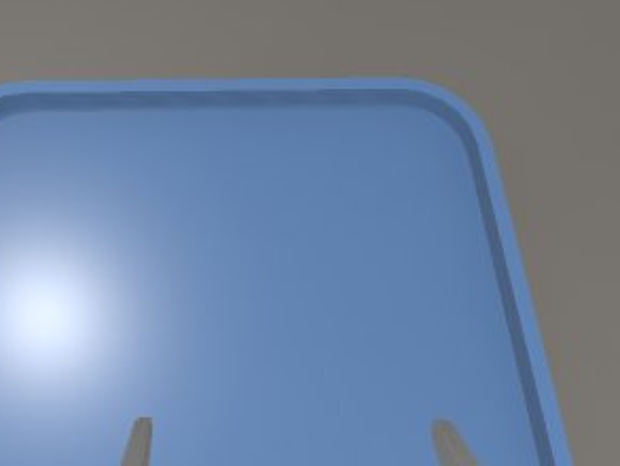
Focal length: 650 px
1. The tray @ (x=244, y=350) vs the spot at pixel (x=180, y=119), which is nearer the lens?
The tray @ (x=244, y=350)
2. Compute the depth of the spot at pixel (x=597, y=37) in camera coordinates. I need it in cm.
26.4 centimeters
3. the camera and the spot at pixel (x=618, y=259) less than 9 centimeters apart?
No
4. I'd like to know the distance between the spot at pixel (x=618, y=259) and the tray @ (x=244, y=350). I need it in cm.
12.2 centimeters
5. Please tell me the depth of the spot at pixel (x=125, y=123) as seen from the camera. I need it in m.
0.212 meters
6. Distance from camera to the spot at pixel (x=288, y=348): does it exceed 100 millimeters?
Yes
